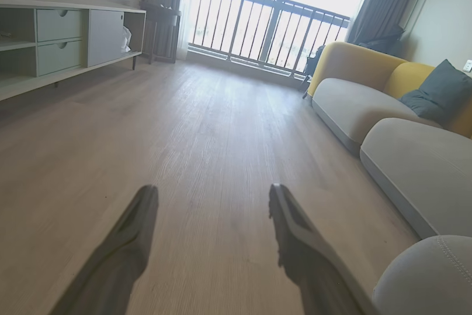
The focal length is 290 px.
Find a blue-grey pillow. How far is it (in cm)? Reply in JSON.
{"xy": [437, 100], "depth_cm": 170.3}
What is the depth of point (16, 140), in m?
1.119
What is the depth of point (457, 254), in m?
0.522
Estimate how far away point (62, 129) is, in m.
1.277
